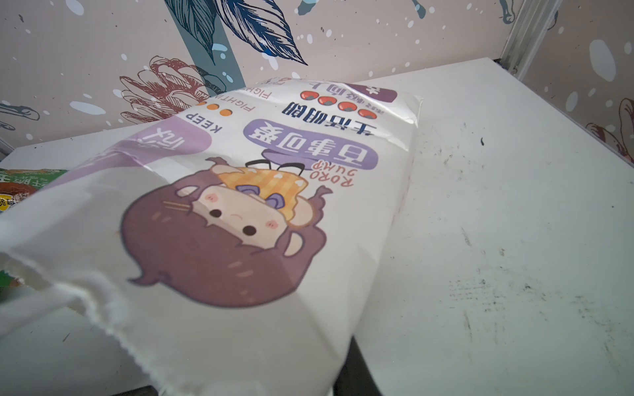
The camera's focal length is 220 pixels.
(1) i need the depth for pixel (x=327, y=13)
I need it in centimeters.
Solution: 41.5
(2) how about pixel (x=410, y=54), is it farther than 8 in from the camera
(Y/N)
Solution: Y.
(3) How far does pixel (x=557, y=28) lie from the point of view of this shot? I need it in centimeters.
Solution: 39.0
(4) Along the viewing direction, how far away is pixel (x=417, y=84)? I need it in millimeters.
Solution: 441
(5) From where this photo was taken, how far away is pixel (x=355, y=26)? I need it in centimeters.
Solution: 43.0
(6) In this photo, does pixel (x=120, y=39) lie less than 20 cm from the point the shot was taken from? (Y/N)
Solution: N.
